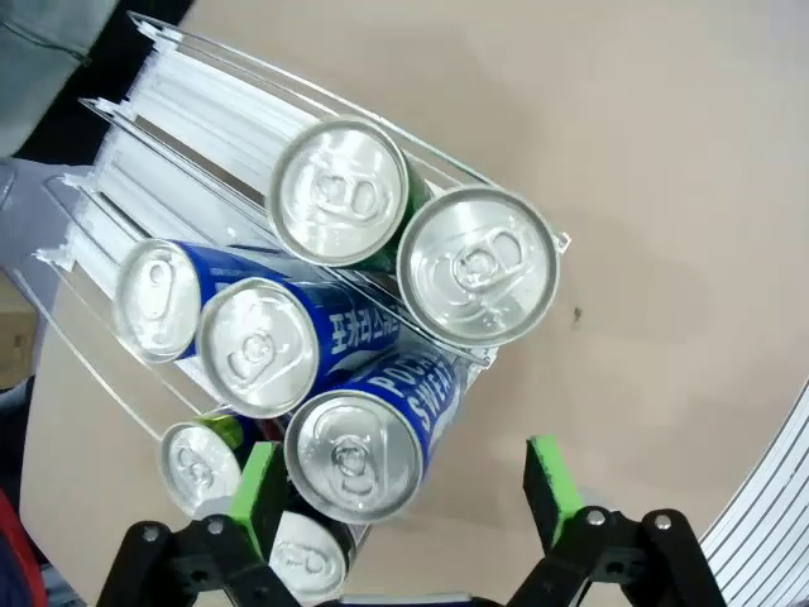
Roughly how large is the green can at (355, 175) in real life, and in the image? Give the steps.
Real size ≈ 5.2 cm
Edges: (312, 262), (380, 127)
Apparent size = sqrt((380 - 312)^2 + (262 - 127)^2) = 151 px
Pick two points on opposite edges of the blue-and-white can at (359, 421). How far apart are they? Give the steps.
Real size ≈ 4.7 cm
Edges: (312, 398), (430, 456)
Apparent size = sqrt((430 - 312)^2 + (456 - 398)^2) = 131 px
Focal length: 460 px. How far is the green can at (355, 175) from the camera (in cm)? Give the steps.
Distance from the camera = focal length * real size / apparent size = 460 * 5.2 / 151 = 15.8 cm
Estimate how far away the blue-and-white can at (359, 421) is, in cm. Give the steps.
Distance from the camera = focal length * real size / apparent size = 460 * 4.7 / 131 = 16.5 cm
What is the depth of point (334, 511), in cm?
15.7
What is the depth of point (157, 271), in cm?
17.1
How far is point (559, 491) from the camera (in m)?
0.11
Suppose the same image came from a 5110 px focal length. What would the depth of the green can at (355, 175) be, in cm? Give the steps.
Distance from the camera = focal length * real size / apparent size = 5110 * 5.2 / 151 = 176.0 cm
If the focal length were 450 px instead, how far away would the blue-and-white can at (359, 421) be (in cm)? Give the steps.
Distance from the camera = focal length * real size / apparent size = 450 * 4.7 / 131 = 16.1 cm
